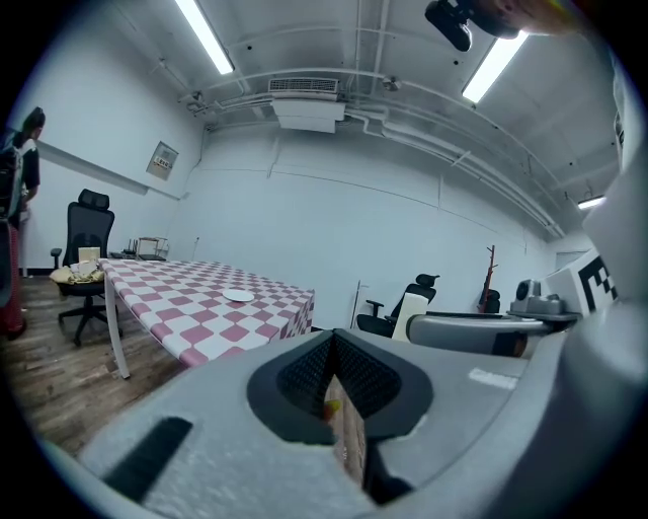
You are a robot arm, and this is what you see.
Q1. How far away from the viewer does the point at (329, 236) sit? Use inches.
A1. Roughly 79.9 inches from the viewpoint.

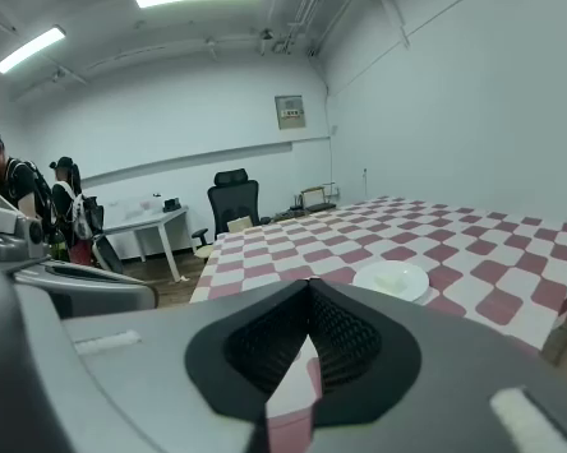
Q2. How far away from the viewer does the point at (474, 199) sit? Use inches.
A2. Roughly 42.0 inches from the viewpoint.

